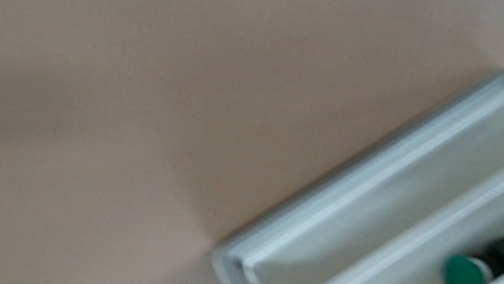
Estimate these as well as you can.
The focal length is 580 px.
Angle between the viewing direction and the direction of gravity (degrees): 40°
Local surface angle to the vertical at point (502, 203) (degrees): 87°
